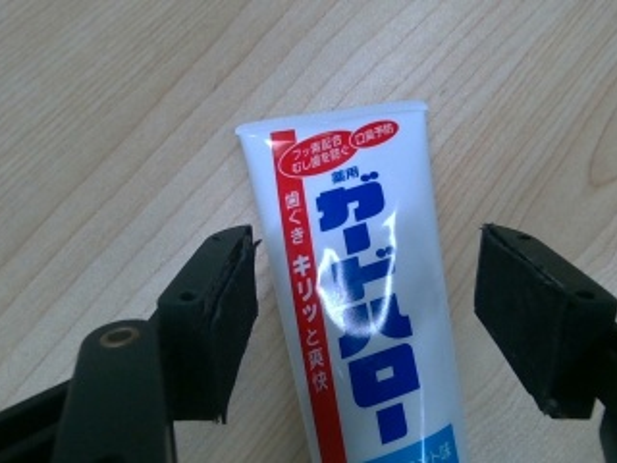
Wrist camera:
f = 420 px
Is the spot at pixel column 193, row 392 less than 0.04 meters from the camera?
No.
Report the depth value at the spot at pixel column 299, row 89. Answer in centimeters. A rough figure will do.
Approx. 14 centimeters.
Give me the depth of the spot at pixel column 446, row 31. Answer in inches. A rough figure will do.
Approx. 6 inches.
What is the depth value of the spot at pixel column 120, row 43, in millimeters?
Approx. 144 millimeters.
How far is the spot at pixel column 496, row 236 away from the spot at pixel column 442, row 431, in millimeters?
Approx. 52 millimeters.
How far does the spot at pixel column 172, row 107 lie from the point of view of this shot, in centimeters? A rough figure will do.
Approx. 14 centimeters.
